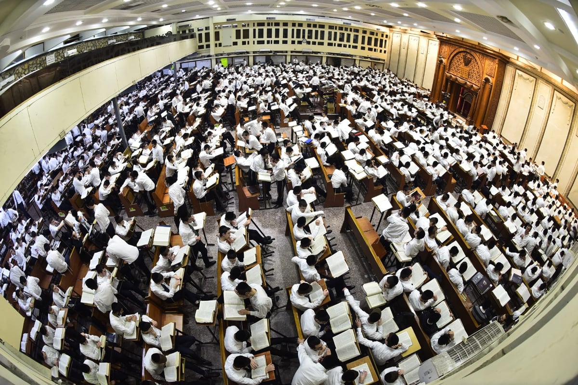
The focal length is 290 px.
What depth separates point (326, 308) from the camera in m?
5.12

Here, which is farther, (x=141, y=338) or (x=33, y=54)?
(x=33, y=54)

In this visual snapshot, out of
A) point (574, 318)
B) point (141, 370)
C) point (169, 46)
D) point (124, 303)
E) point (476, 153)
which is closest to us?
point (574, 318)

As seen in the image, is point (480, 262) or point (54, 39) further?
point (54, 39)

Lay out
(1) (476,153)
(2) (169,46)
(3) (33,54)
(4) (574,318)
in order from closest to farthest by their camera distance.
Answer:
(4) (574,318)
(1) (476,153)
(3) (33,54)
(2) (169,46)

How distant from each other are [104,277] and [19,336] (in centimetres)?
150

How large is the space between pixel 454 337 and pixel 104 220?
8.37 metres

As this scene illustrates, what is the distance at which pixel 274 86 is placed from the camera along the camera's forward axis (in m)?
18.8

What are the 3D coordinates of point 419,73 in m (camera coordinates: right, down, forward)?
(10.54, -9.63, 23.25)

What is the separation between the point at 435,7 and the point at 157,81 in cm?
2408

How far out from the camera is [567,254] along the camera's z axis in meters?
6.17

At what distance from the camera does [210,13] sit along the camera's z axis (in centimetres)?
1648

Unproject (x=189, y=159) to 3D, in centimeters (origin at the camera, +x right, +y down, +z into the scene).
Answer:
(-343, -114, 991)

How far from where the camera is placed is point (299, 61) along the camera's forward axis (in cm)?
3000

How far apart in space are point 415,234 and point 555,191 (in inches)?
374

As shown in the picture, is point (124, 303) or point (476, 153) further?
point (476, 153)

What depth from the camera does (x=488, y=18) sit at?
318 inches

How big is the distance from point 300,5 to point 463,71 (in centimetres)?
1111

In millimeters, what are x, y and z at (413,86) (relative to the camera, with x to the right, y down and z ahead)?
(9892, -8452, 23000)

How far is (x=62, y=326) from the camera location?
5086 millimetres

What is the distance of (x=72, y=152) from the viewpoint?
13492 millimetres

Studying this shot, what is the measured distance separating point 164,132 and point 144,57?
5.18 meters

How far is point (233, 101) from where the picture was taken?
643 inches
